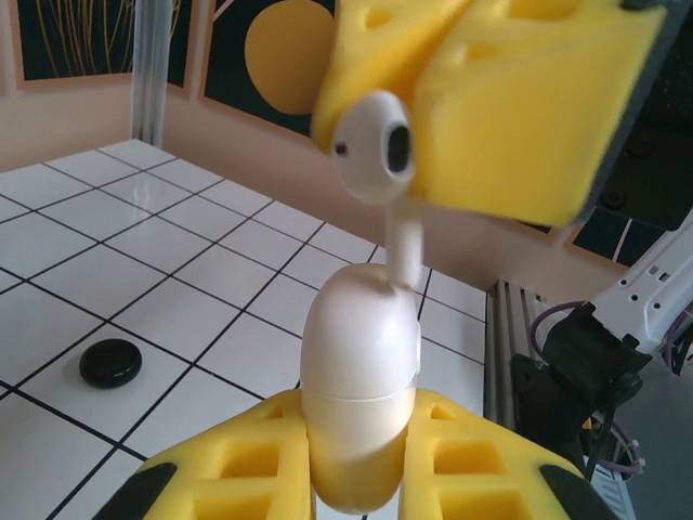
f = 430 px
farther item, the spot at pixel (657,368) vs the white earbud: the spot at pixel (657,368)
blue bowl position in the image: not found
